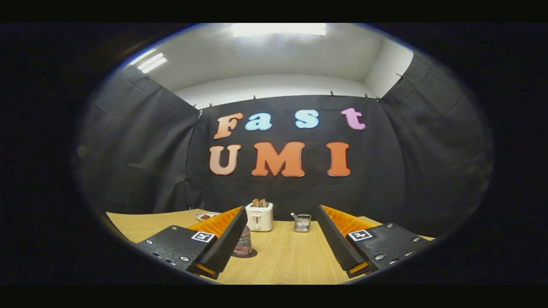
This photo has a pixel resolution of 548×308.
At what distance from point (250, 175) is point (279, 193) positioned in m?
0.26

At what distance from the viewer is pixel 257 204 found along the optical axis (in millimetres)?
729

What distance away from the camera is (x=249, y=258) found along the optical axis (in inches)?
13.18

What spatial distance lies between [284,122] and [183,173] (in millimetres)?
958

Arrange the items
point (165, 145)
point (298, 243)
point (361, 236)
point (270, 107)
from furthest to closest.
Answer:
point (270, 107) > point (165, 145) > point (298, 243) > point (361, 236)

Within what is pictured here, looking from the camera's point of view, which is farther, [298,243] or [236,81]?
[236,81]

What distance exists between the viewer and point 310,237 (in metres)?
0.54

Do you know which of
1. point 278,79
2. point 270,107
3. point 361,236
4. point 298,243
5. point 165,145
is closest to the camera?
point 361,236

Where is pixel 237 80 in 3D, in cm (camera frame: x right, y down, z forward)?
(-52.0, -119.3, 150.3)

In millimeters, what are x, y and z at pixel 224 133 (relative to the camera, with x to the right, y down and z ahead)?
(-458, -260, 1143)

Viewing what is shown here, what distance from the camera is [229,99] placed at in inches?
54.69

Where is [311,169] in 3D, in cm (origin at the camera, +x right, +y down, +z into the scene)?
(23.2, 7.6, 95.4)

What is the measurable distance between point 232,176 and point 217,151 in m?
0.29

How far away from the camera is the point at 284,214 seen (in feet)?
2.96

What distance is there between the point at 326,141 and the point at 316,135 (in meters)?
0.09

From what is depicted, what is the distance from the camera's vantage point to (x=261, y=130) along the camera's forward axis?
108.6cm

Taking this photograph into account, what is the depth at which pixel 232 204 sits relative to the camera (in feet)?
3.21

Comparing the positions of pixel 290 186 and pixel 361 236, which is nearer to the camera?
pixel 361 236

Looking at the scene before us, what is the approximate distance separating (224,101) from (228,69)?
625 millimetres

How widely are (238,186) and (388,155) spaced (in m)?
1.21

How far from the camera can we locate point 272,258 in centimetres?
34.9

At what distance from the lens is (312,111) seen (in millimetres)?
1059

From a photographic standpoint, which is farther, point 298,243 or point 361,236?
point 298,243
